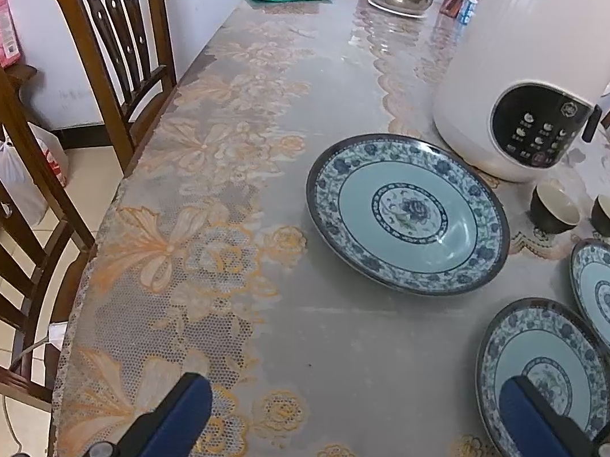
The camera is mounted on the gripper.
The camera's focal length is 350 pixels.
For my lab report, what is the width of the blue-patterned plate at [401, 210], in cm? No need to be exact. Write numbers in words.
seventeen centimetres
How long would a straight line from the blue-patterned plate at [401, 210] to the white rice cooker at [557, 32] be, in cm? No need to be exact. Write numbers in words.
twenty-two centimetres
